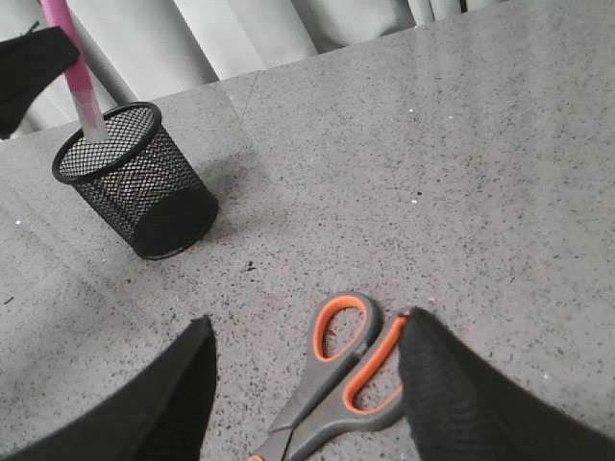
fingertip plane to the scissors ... 93 mm.
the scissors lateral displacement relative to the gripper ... 6 mm to the right.
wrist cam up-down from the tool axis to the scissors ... 105 mm down.
